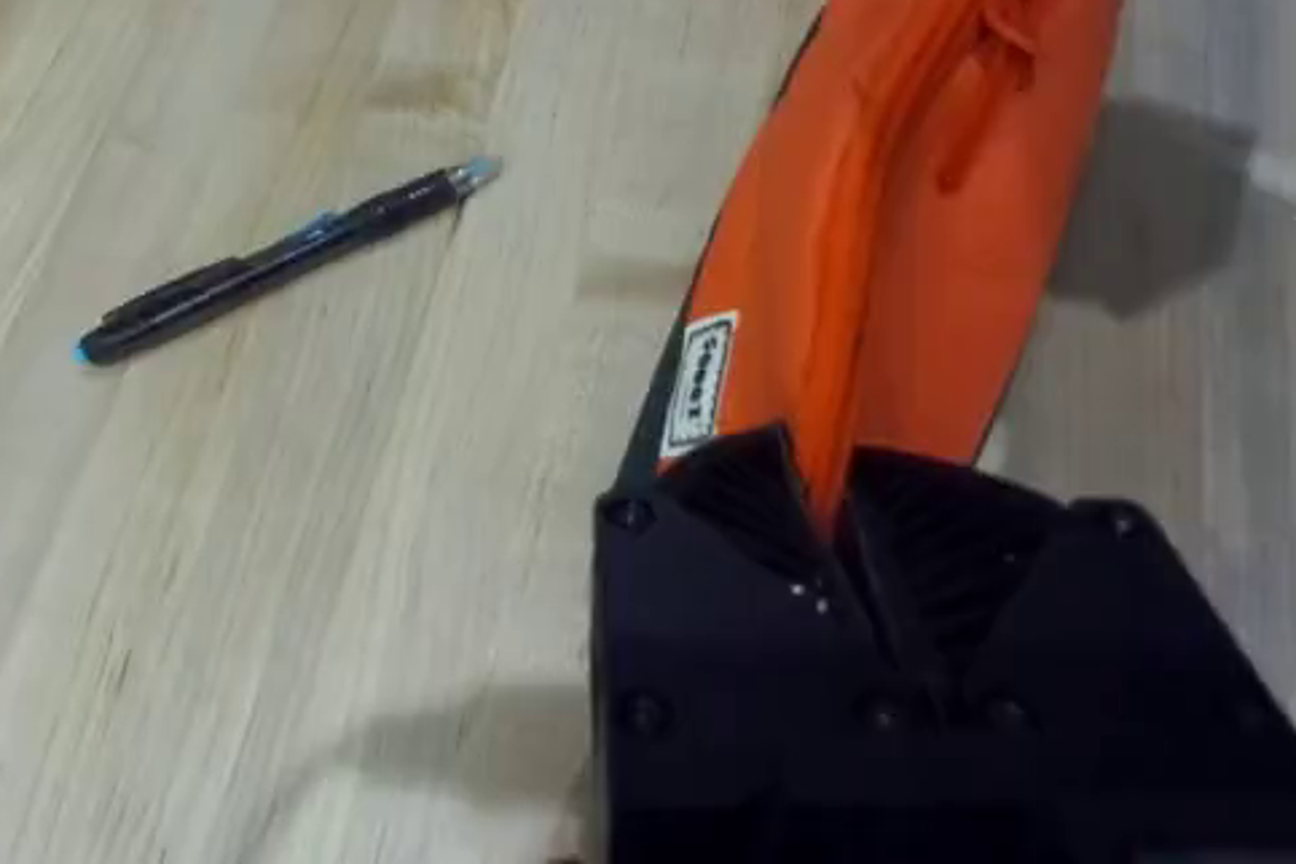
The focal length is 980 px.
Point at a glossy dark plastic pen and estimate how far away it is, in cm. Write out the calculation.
Location: (205, 291)
Edges: (75, 353), (494, 160)
Size in pixels = √((494 − 75)² + (353 − 160)²) = 461 px
True size ≈ 14.6 cm
Depth = focal length × true size / size in pixels = 980 × 14.6 / 461 = 31.0 cm
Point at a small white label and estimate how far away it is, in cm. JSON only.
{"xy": [688, 417], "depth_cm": 23.0}
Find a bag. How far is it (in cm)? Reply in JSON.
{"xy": [862, 304], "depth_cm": 20.7}
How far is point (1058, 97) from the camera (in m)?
0.244
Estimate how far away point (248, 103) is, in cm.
35.0
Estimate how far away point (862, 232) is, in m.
0.211
